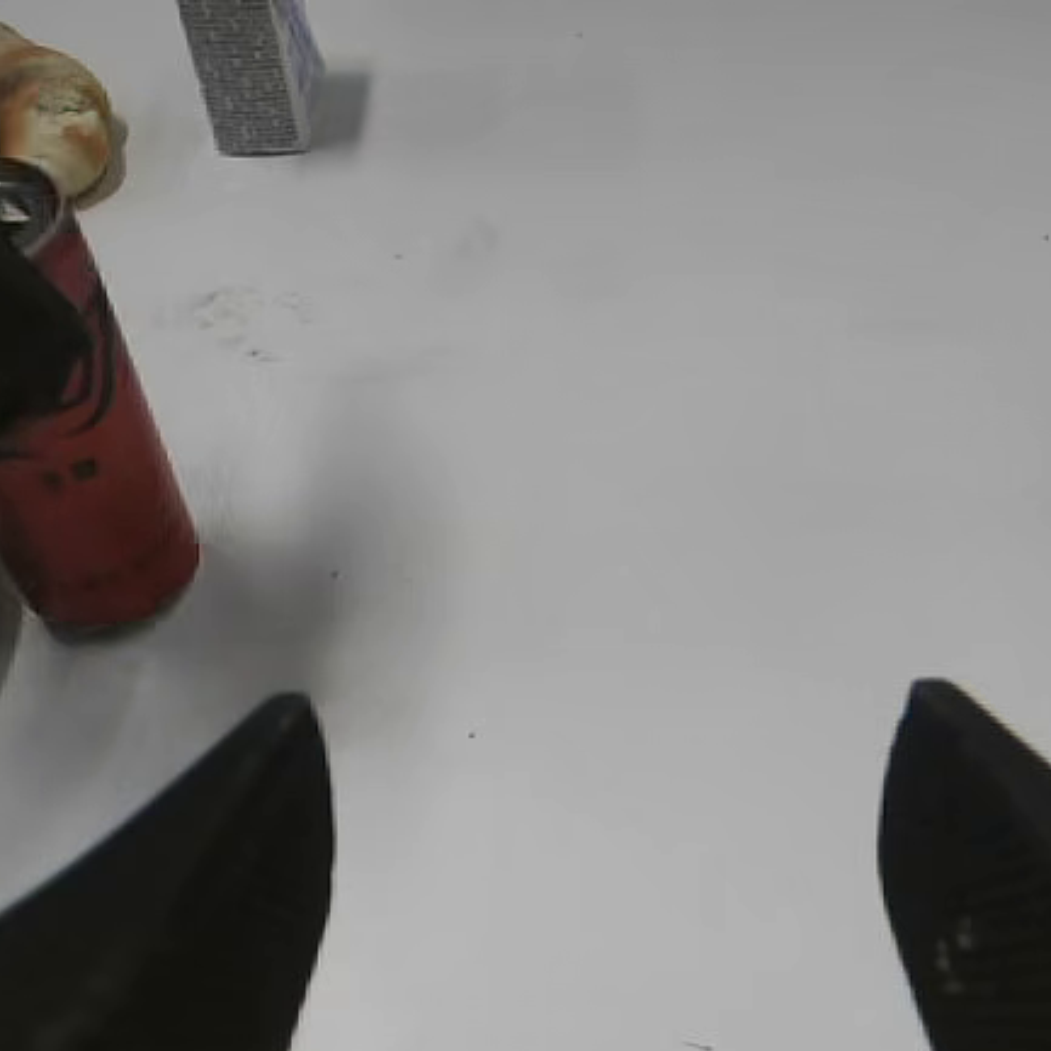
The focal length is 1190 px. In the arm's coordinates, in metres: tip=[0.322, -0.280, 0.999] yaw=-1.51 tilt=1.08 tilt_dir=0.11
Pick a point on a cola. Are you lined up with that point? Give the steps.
Cola: pixel (66, 464)
Going straight down, the gripper lands: below the image
Error right in the image: about -0.161 m
Error up in the image: about 0.170 m
Image right, in the arm's axes = (cos(yaw), sin(yaw)) = (cos(-1.51), sin(-1.51)) = (0.061, -0.998)
Image up, in the arm's axes = (-sin(yaw), cos(yaw)) = (0.998, 0.061)
Move = error right * image right + error up * image up = -0.161 * (0.061, -0.998) + 0.170 * (0.998, 0.061) = (0.160, 0.171) m
New position = tip + move = (0.322, -0.280) + (0.160, 0.171) = (0.482, -0.109) m
Distance to move = sqrt(0.160^2 + 0.171^2) = 0.234 m
Lined up (within 0.02 m)? 0.234 >= 0.02, so no
